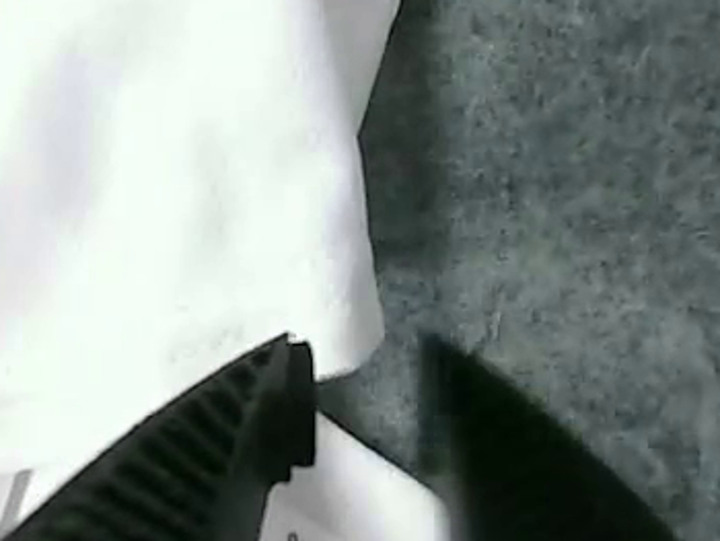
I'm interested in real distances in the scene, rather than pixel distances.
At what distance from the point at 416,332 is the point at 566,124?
4.2 centimetres

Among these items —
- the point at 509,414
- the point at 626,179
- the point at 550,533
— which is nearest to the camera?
the point at 550,533

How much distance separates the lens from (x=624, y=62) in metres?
0.139

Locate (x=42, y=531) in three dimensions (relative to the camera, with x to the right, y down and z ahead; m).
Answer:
(-0.031, 0.026, 0.094)

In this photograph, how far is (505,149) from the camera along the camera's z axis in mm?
146

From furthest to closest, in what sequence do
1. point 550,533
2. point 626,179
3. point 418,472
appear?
point 418,472, point 626,179, point 550,533

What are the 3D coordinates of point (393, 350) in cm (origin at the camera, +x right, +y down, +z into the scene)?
(0.6, 1.4, 15.9)

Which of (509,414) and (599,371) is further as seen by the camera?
(599,371)

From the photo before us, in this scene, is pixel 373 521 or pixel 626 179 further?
pixel 373 521

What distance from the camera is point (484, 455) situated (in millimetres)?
107

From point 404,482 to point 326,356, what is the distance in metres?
0.043

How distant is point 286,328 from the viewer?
12.9 centimetres

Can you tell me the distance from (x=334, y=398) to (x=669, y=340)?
57 mm

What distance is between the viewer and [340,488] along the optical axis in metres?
0.166

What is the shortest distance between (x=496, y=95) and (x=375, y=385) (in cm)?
5.4

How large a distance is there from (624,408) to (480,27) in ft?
0.215

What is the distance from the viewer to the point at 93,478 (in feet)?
0.333

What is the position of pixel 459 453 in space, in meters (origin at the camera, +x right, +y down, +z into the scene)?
(0.011, 0.021, 0.107)

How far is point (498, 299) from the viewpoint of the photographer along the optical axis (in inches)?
6.01

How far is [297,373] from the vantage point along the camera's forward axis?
12.4 centimetres

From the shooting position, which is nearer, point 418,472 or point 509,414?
point 509,414

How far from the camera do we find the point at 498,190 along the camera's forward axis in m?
0.148

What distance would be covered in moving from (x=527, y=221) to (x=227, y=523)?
7.2 cm
